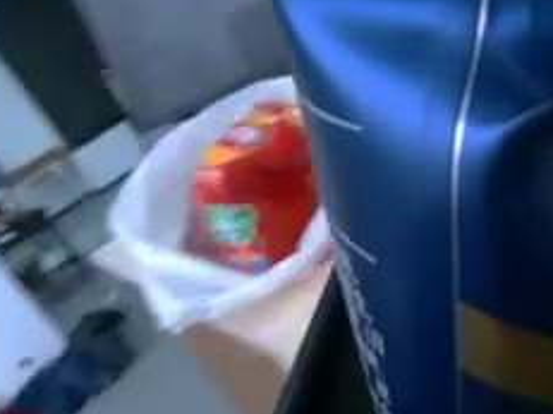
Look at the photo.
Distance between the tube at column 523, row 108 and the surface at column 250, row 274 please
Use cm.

Around 62.0 centimetres, point to point.

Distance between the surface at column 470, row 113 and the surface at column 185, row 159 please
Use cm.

Around 79.5 centimetres, point to point.

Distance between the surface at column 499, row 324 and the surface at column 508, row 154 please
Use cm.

Around 1.4 centimetres, point to point.

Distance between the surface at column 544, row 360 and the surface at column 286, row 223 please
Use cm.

Around 62.5 centimetres, point to point.

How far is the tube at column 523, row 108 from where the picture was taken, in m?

I'd estimate 0.049 metres.

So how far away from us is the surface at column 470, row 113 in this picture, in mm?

The depth is 50 millimetres.

